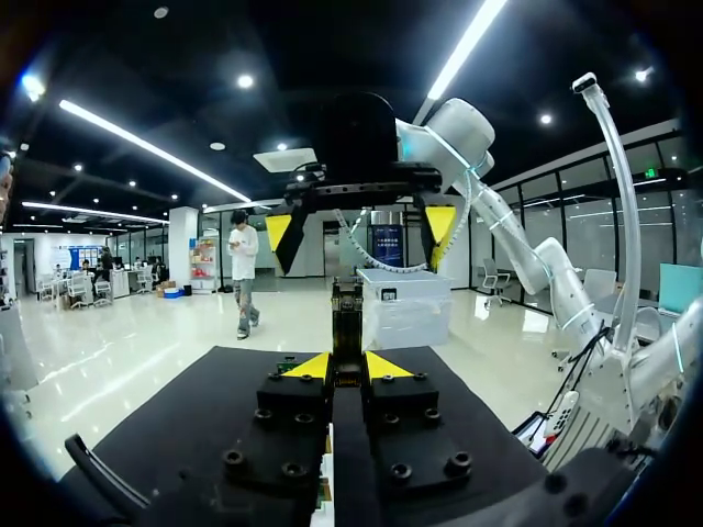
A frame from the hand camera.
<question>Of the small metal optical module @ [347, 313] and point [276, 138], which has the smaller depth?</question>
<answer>the small metal optical module @ [347, 313]</answer>
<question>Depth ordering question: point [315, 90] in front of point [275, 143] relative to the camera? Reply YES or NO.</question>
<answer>YES</answer>
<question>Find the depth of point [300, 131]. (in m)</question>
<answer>roughly 2.74 m</answer>
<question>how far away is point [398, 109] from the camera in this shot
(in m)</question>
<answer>roughly 2.30 m</answer>
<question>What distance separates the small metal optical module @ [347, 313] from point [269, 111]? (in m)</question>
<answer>roughly 2.99 m</answer>
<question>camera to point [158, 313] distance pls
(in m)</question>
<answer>roughly 3.16 m</answer>
